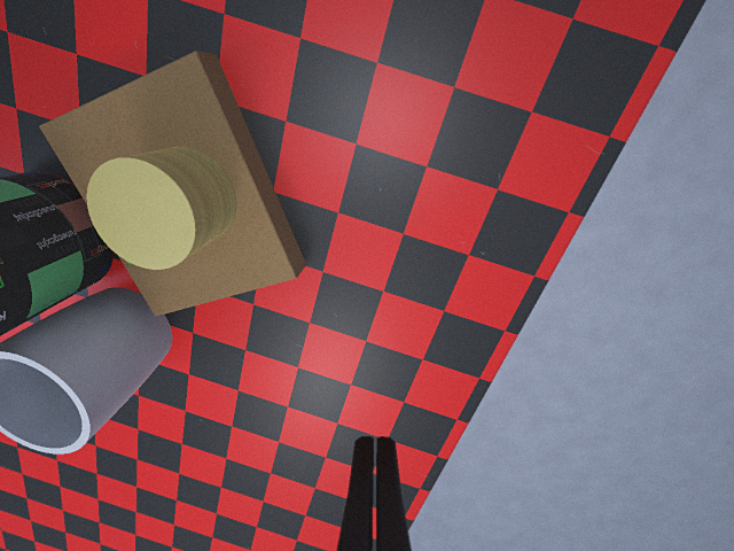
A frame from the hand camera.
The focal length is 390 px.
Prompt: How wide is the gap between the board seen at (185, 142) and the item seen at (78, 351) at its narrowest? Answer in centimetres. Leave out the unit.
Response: 1

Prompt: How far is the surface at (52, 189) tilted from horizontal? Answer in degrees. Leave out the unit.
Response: 90

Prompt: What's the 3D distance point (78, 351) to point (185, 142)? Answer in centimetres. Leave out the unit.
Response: 11

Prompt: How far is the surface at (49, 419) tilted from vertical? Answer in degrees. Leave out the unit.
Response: 0

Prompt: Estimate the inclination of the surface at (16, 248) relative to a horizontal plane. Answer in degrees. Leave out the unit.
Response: 90

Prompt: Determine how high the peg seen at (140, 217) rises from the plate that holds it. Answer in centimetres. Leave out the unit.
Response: 4

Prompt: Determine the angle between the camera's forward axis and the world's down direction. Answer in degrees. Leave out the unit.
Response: 26

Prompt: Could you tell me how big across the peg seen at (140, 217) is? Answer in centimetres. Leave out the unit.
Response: 4

